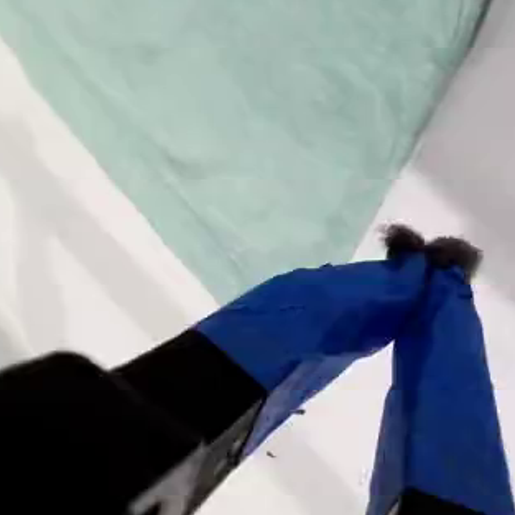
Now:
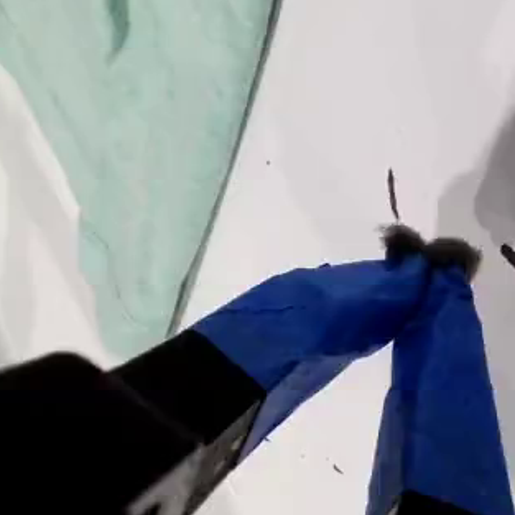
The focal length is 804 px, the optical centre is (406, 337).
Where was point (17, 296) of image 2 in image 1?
[73, 326]
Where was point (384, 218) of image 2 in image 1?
out of view
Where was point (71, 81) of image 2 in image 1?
[113, 98]
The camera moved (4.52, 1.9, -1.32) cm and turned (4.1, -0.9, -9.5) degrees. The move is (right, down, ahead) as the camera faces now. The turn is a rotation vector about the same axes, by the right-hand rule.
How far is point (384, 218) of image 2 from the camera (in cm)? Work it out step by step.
Match in image 1: out of view, so can't triangulate
Depth: about 22.1 cm
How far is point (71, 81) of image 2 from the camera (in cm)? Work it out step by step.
Match in image 1: (113, 98)
Lens distortion: small
Without the rotation = (113, 98) rotated by (-4.1, 0.9, 9.5) degrees = (171, 118)
Disparity in x = 171 - 71 = 100 px
Pixels from centre = 171 - 406 = -235 px
Depth = (focal length * move right - pixels from centre * move ahead) / disparity = (804 * 4.52 - (-235) * (-1.32)) / 100 = (3634.08 - 310.2) / 100 = 3323.88 / 100 = 33.2 cm
